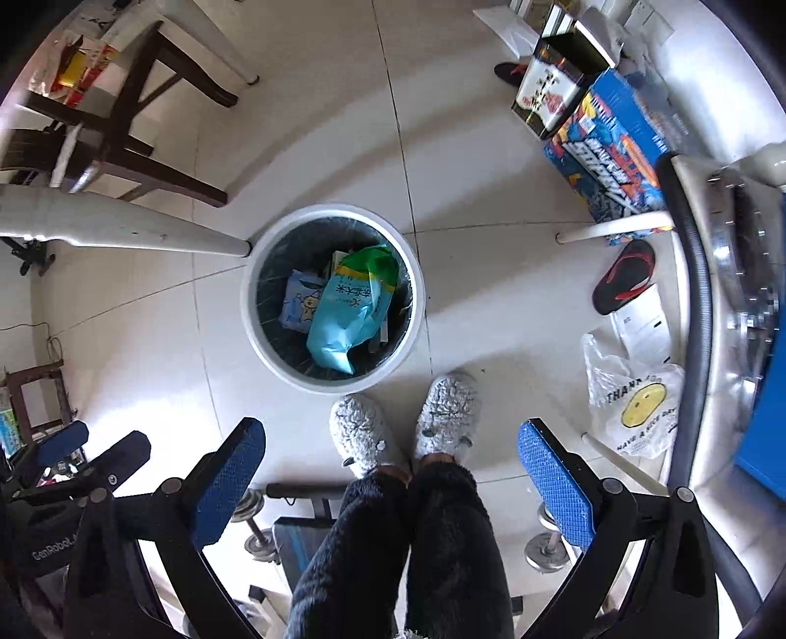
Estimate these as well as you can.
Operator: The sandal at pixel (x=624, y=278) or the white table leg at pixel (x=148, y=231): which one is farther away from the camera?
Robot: the sandal
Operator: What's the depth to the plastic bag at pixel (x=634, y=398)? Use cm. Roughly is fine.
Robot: 49 cm
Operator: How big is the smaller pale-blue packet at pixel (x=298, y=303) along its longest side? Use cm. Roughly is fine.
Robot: 10 cm
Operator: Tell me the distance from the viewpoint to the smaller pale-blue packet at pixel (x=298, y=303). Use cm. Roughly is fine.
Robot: 44 cm
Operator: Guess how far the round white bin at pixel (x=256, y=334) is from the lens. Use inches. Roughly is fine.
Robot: 16 in
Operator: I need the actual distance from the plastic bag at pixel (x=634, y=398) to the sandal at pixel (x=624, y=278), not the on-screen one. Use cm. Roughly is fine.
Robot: 28 cm
